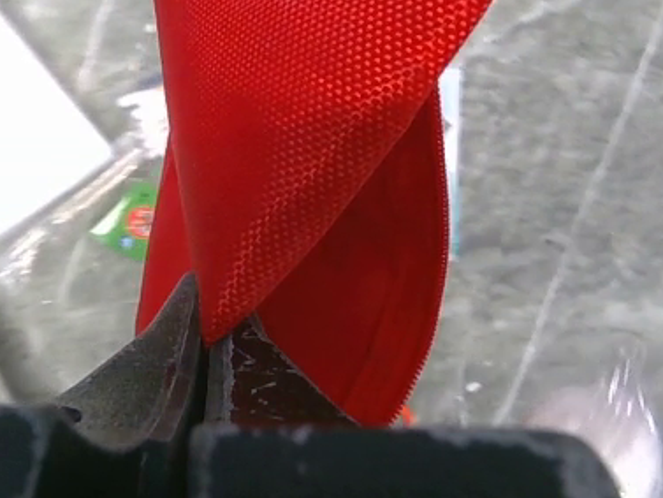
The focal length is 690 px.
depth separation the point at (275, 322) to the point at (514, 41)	8.5 in.
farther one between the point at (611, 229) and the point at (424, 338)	The point at (611, 229).
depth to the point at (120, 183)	12.8 in.
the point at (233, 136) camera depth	4.2 in.
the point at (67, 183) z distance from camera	11.8 in.
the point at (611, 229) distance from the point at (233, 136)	14.4 in.
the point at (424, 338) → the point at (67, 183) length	7.6 in.
